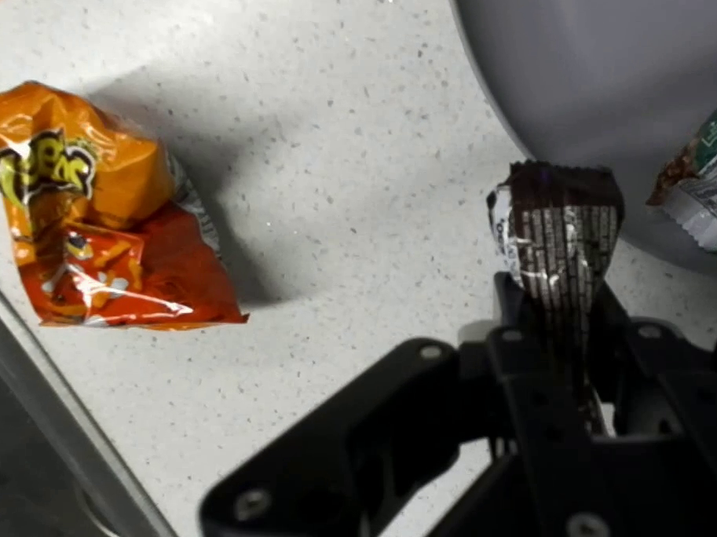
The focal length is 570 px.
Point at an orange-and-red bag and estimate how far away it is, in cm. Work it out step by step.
Pixel: (113, 233)
Edges: (23, 84), (158, 328)
Size in the image = sqrt((158 - 23)**2 + (328 - 84)**2) = 279 px
Real size ~ 10.8 cm
Distance = focal length * real size / size in the image = 570 * 10.8 / 279 = 22.1 cm
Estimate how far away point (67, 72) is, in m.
0.25
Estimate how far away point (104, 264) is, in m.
0.23
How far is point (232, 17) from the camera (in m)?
0.23
